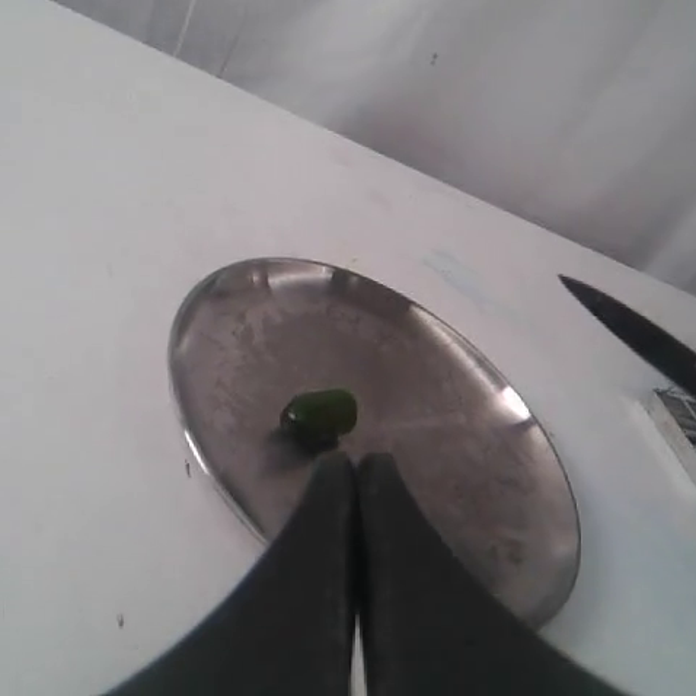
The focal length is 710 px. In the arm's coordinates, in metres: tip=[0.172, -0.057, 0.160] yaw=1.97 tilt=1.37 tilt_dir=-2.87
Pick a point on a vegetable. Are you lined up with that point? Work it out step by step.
Vegetable: pixel (321, 414)
Going straight down, the gripper lands: below the image
Offset right in the image ≈ 0.063 m
Offset up in the image ≈ 0.186 m
Image right, in the arm's axes = (cos(yaw), sin(yaw)) = (cos(1.97), sin(1.97)) = (-0.389, 0.921)
Image up, in the arm's axes = (-sin(yaw), cos(yaw)) = (-0.921, -0.389)
Move = offset right × image right + offset up × image up = 0.063 × (-0.389, 0.921) + 0.186 × (-0.921, -0.389) = (-0.196, -0.014) m
Goal = tip + move = (0.172, -0.057) + (-0.196, -0.014) = (-0.024, -0.071) m
Length of the move = √((-0.196)² + (-0.014)²) = 0.196 m
Lined up (within 0.02 m)? 0.196 ≥ 0.02, so no
